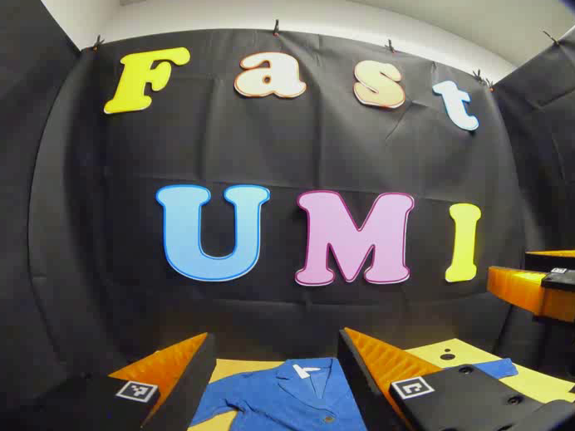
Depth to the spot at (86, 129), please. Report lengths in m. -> 0.645 m
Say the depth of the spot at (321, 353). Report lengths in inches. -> 28.8 in
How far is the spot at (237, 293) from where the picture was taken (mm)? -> 709 mm
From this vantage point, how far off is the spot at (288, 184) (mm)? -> 722 mm
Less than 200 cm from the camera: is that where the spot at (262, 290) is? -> yep
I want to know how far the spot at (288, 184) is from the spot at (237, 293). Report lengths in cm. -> 37.4 cm
